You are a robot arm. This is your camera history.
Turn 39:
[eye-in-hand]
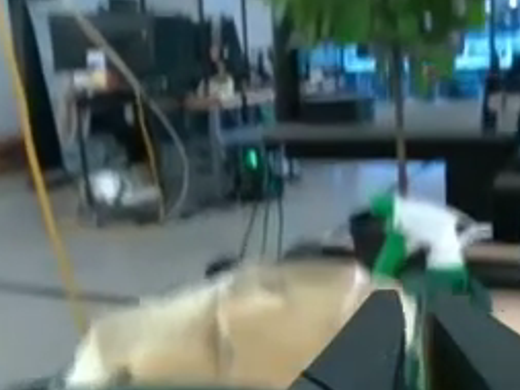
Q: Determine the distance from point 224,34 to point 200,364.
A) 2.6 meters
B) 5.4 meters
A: B) 5.4 meters
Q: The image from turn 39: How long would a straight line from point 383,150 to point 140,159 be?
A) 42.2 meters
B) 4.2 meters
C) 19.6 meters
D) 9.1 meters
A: B) 4.2 meters
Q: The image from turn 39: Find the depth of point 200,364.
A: 0.3 meters
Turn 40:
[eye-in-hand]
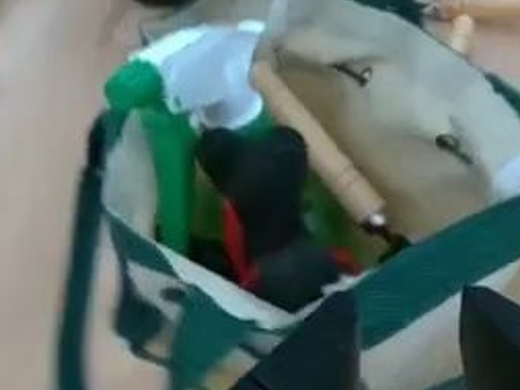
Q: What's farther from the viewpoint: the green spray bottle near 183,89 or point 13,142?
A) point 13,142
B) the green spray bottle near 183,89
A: A) point 13,142
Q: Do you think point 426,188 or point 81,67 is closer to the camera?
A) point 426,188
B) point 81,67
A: A) point 426,188
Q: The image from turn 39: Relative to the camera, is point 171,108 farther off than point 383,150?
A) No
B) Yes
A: B) Yes
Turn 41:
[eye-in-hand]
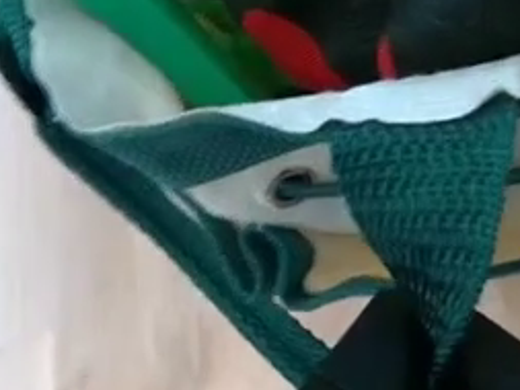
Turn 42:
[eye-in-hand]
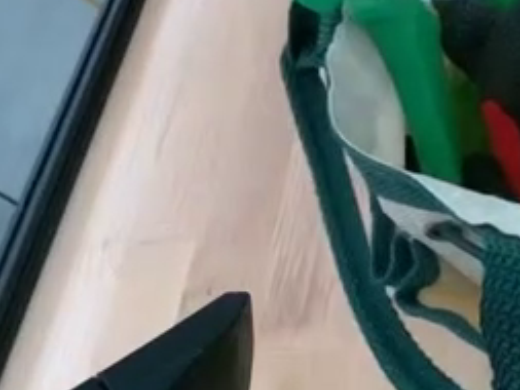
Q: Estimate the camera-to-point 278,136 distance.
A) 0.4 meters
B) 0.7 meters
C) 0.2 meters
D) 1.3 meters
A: A) 0.4 meters
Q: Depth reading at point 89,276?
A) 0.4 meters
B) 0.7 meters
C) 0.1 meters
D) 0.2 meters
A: A) 0.4 meters
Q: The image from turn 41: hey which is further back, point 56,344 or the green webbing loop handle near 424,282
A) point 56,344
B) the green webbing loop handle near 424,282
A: A) point 56,344
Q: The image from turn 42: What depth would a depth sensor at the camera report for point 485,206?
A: 0.1 meters
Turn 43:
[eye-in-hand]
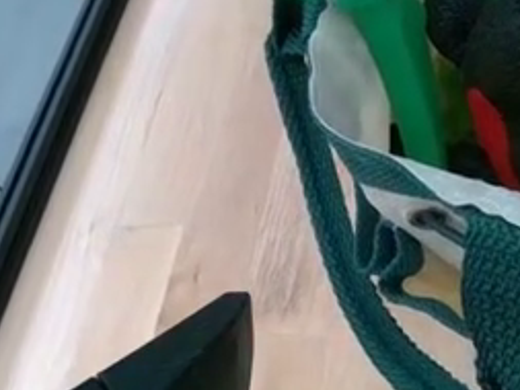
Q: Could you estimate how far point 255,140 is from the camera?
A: 0.4 meters
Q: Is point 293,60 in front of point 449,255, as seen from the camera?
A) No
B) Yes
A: A) No
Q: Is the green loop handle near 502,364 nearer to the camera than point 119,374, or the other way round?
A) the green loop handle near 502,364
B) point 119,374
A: B) point 119,374
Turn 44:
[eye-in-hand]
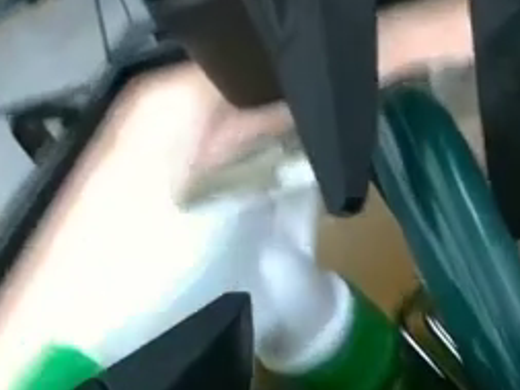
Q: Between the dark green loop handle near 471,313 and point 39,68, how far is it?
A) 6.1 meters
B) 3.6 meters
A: B) 3.6 meters
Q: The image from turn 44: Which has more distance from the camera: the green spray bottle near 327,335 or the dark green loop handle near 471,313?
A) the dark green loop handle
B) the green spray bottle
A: B) the green spray bottle
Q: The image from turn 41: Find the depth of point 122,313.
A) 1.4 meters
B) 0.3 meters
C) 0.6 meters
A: B) 0.3 meters
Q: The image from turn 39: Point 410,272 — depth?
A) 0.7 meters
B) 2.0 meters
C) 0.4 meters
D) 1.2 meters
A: C) 0.4 meters
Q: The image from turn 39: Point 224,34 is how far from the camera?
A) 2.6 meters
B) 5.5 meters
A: B) 5.5 meters
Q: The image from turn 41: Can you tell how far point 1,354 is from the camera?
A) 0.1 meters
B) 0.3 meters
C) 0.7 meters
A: B) 0.3 meters
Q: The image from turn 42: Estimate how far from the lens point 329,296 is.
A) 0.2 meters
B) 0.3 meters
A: B) 0.3 meters
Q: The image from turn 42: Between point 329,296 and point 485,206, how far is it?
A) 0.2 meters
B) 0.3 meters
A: A) 0.2 meters
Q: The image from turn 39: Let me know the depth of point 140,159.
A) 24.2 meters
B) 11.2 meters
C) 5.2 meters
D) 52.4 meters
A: C) 5.2 meters
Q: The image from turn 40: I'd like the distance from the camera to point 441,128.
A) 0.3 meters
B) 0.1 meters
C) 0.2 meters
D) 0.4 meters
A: A) 0.3 meters
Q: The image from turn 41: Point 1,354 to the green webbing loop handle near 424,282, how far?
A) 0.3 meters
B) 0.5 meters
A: A) 0.3 meters
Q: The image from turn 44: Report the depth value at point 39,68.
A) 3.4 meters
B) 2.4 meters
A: A) 3.4 meters
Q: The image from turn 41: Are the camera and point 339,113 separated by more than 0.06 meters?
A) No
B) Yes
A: B) Yes
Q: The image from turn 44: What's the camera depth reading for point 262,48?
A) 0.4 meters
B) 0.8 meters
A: A) 0.4 meters
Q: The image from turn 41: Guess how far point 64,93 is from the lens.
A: 0.1 meters
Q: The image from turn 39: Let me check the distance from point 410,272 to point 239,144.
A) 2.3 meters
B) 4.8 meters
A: B) 4.8 meters
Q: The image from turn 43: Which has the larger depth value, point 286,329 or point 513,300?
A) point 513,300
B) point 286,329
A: B) point 286,329
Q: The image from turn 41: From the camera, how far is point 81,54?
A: 0.1 meters
